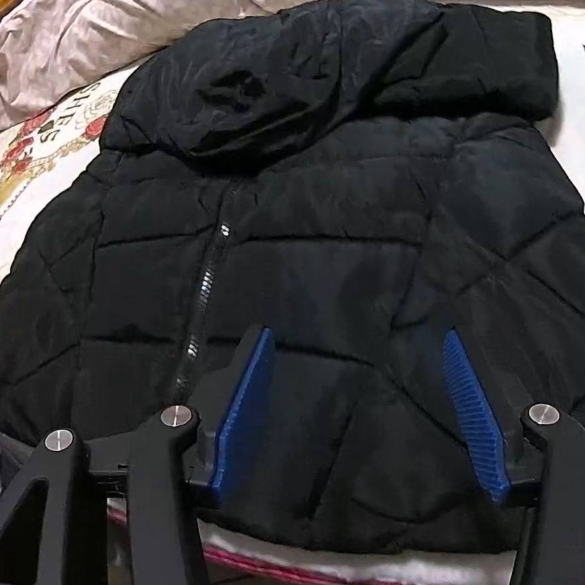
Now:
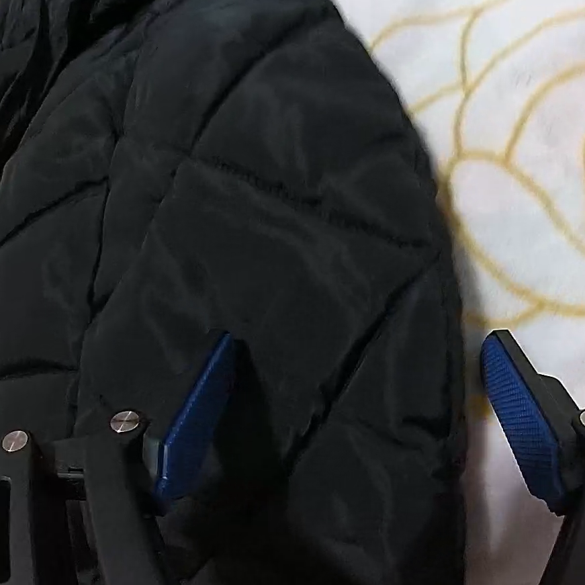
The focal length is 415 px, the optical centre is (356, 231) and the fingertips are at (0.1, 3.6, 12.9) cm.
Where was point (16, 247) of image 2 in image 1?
[294, 251]
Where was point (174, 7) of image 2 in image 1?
[471, 140]
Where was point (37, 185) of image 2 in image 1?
[335, 216]
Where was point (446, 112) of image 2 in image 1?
out of view
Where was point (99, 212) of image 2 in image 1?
[410, 265]
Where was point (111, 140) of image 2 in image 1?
[425, 219]
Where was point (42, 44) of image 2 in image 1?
[334, 95]
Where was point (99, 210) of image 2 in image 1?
[410, 264]
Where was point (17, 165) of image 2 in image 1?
[298, 184]
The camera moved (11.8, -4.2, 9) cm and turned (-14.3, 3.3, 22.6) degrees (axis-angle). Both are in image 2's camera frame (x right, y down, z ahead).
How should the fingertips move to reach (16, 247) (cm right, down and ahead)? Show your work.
Same point in image 1: (294, 251)
Lens distortion: too large to triangulate
Depth: about 15.8 cm
Right of the camera: about -17.3 cm
Down from the camera: about 0.8 cm
Offset = (right, down, depth) - fingertips = (-17.3, 0.8, 15.8) - (0.1, 3.6, 12.9) = (-17.4, -2.8, 2.9) cm
Would the fingertips close on that exact spot? no
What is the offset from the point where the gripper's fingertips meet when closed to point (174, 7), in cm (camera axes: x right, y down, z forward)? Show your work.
Same point in image 1: (471, 140)
Lens distortion: too large to triangulate
Depth: about 18.0 cm
Right of the camera: about -9.6 cm
Down from the camera: about -11.8 cm
Offset = (right, down, depth) - fingertips = (-9.6, -11.8, 18.0) - (0.1, 3.6, 12.9) = (-9.7, -15.4, 5.1) cm
Would the fingertips close on that exact spot? no
